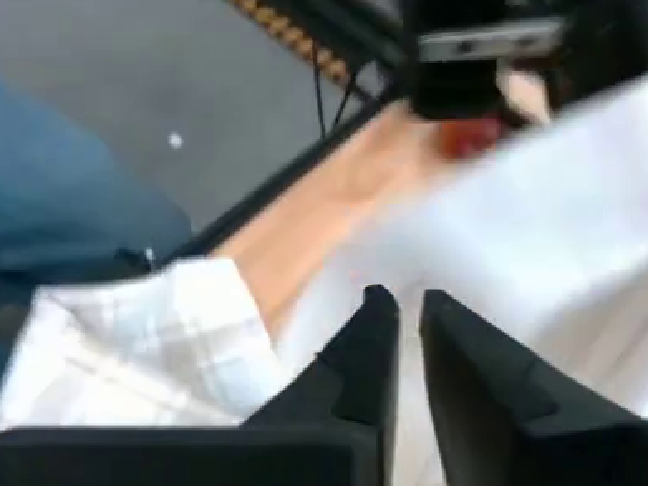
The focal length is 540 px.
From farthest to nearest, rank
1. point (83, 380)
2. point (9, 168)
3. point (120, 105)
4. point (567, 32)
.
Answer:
point (120, 105), point (9, 168), point (83, 380), point (567, 32)

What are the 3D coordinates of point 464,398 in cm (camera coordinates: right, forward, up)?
(2.1, 7.7, -2.3)

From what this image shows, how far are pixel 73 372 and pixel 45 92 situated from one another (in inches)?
52.53

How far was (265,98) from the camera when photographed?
1.63 metres

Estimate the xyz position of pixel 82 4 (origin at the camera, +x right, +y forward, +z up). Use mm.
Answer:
(-716, 1644, 712)

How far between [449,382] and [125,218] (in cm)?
58.5

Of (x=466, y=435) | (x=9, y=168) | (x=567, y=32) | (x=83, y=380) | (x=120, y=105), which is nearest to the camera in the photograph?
(x=466, y=435)

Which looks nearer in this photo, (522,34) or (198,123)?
(522,34)

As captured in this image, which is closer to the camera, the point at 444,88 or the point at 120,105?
the point at 444,88

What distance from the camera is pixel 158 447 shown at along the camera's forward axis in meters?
0.04

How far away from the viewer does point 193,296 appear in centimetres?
38.9

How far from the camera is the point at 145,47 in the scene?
1614mm

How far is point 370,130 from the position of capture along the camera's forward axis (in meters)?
0.58

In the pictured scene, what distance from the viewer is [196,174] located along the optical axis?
1.42 m

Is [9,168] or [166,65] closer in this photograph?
[9,168]

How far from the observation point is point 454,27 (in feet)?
0.59

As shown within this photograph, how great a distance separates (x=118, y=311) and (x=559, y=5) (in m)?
0.30

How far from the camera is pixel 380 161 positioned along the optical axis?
0.56 metres

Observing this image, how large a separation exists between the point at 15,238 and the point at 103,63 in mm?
1116

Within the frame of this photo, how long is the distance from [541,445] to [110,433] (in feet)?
0.13

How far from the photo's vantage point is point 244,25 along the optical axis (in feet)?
5.86

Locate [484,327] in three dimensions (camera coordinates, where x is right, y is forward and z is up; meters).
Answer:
(0.026, 0.084, -0.013)
